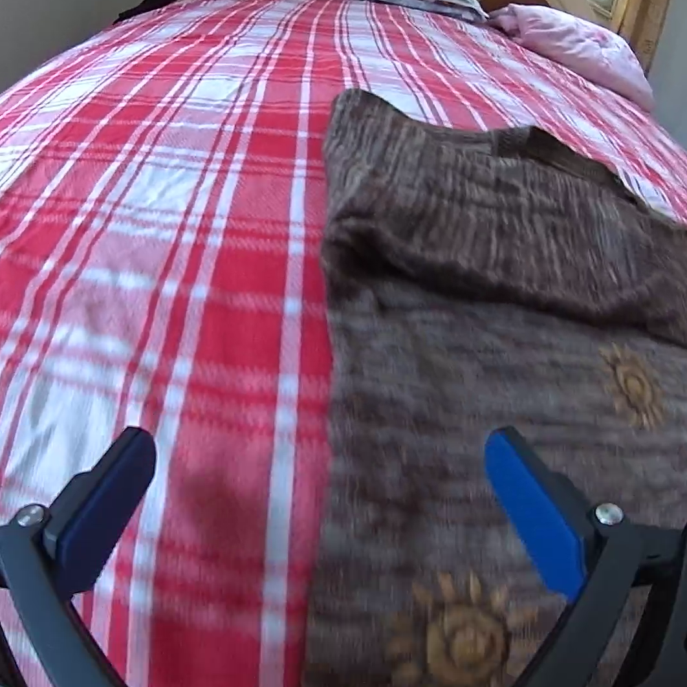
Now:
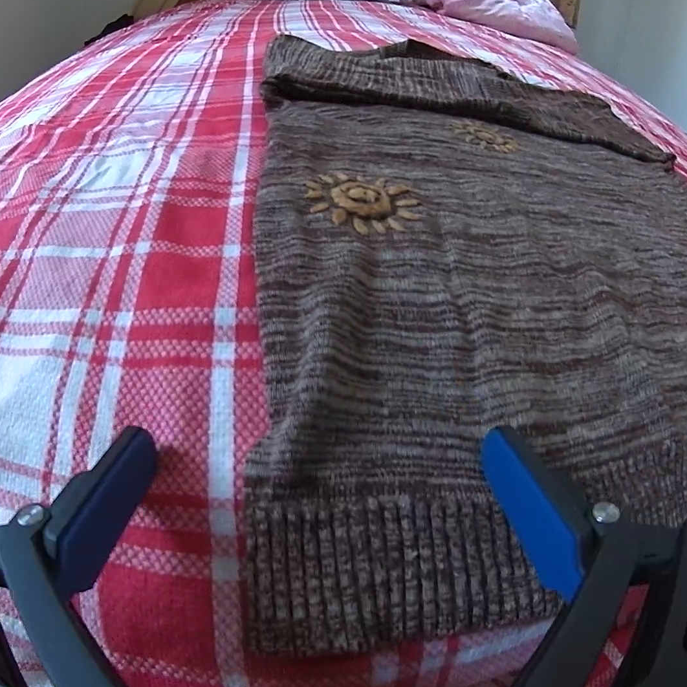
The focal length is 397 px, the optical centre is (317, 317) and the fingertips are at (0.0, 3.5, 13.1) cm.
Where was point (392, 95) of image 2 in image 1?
[535, 287]
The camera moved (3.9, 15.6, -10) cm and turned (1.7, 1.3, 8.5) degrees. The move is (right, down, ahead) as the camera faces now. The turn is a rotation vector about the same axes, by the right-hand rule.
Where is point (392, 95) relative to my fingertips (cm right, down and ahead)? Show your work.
Same point in image 1: (535, 287)
Lens distortion: too large to triangulate
Depth by eye ≈ 27.7 cm
Right of the camera ≈ 6.1 cm
Down from the camera ≈ -17.7 cm
From the fingertips = (right, down, depth) − fingertips = (6.1, -17.7, 27.7) − (0.0, 3.5, 13.1) = (6.1, -21.2, 14.6) cm
If I closed now, would that point be between the fingertips? no
